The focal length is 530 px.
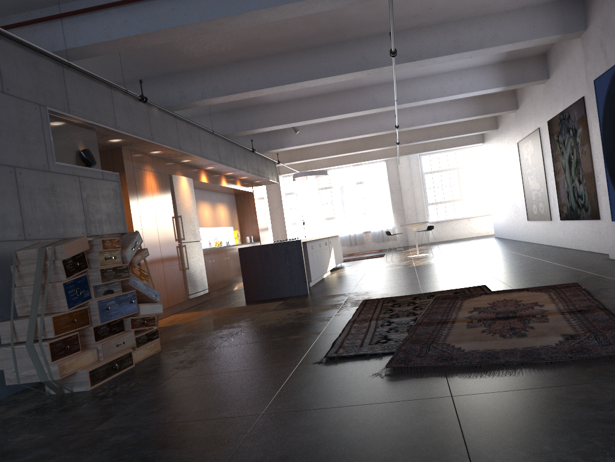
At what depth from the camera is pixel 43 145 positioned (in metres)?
5.45

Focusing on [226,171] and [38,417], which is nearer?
[38,417]

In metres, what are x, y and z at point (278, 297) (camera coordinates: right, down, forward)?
(-0.91, 0.96, 9.32)

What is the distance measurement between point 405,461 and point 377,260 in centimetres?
1375

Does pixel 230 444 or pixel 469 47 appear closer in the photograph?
pixel 230 444

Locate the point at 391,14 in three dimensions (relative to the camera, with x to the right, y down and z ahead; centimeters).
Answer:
(66, -246, 574)

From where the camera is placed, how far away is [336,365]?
13.2 ft

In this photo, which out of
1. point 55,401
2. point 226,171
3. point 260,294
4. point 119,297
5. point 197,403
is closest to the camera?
point 197,403

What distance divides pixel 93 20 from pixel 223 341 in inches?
152

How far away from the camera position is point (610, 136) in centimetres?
760

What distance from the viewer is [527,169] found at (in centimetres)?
1359

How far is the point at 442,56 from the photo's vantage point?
326 inches

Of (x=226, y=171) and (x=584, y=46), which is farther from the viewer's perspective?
(x=226, y=171)

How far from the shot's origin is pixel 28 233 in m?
5.06

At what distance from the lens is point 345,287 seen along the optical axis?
9.43 metres

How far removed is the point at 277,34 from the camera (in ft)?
25.4

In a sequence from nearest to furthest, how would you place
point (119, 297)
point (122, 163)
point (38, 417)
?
point (38, 417), point (119, 297), point (122, 163)

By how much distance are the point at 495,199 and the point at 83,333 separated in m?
16.2

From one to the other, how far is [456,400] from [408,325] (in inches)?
86.5

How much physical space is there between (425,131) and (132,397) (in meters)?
14.4

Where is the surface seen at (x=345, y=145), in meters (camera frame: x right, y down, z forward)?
(0.48, -3.14, 17.19)

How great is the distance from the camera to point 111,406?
12.3 feet

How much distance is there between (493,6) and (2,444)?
26.0ft
